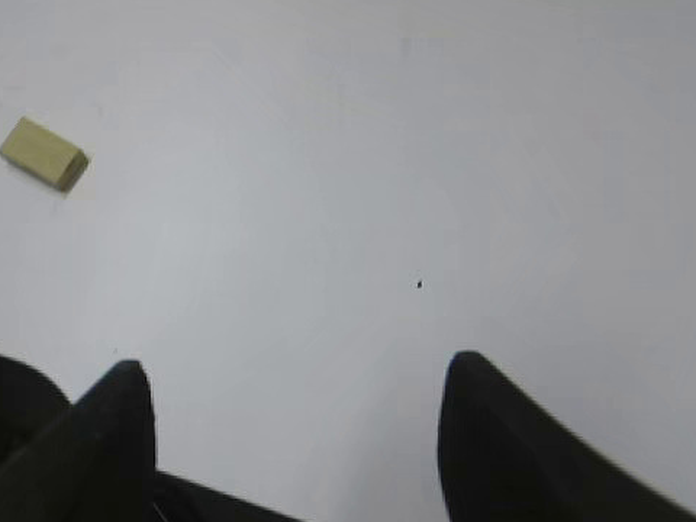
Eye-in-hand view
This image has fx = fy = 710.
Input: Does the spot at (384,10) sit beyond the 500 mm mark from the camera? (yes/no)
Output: no
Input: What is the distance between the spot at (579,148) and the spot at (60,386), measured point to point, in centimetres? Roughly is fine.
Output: about 26 cm
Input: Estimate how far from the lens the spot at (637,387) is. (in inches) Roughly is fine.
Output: about 13 in
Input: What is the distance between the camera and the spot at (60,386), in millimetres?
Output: about 302 mm
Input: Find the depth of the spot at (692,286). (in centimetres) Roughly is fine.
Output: about 34 cm
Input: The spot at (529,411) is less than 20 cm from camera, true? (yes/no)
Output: yes
